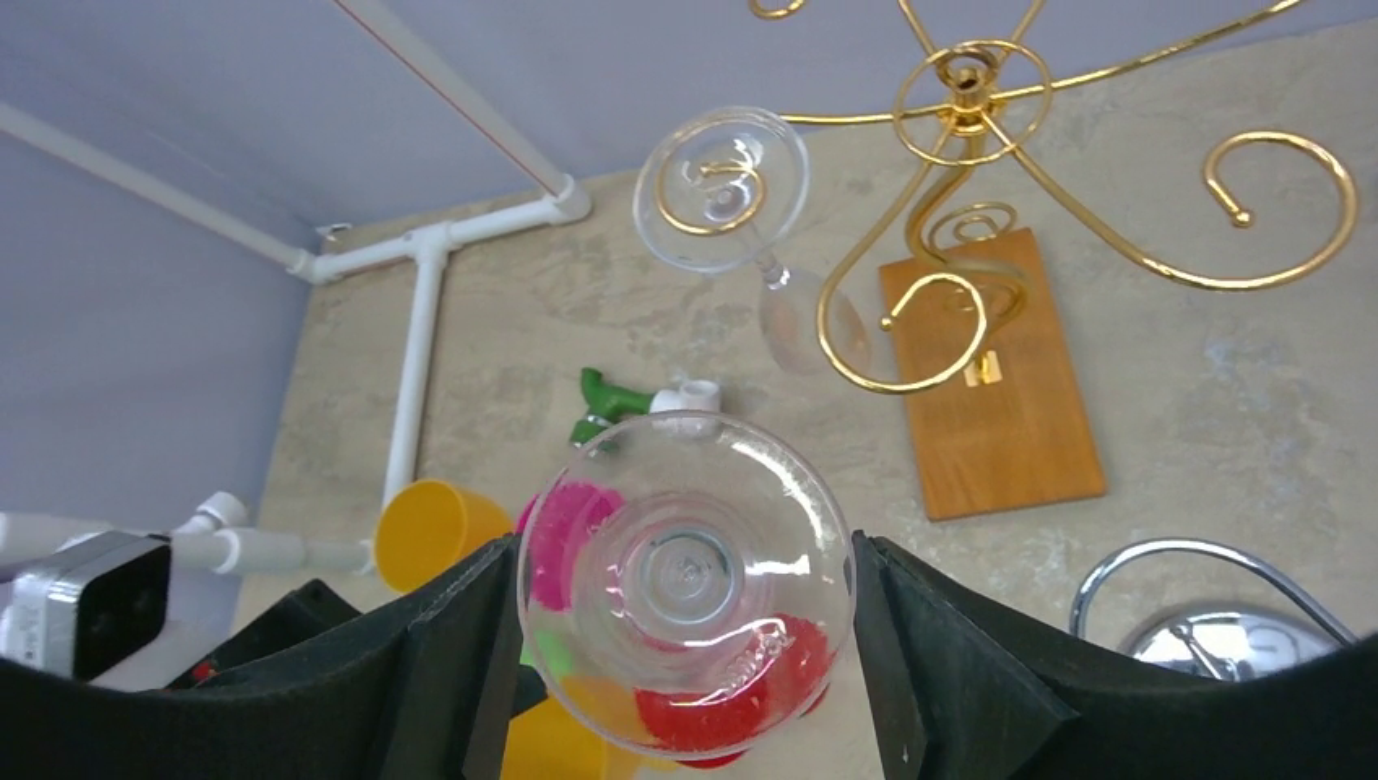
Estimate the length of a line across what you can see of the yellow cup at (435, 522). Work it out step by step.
True size ≈ 9.3 cm
Edges: (375, 559), (479, 496)
Apparent size = √((479 - 375)² + (559 - 496)²) = 122 px
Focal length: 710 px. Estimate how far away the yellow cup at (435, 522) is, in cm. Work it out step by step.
Distance from the camera = focal length · true size / apparent size = 710 · 9.3 / 122 = 54.1 cm
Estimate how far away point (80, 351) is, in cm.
69.5
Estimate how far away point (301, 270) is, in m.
0.866
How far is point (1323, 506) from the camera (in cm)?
44.4
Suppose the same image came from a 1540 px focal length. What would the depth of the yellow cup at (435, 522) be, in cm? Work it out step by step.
Distance from the camera = focal length · true size / apparent size = 1540 · 9.3 / 122 = 117.4 cm
